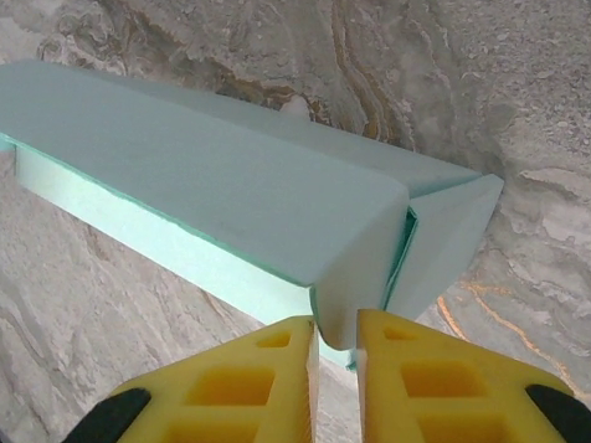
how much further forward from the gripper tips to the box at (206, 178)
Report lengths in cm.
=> 3.6 cm
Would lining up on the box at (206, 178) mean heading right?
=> No
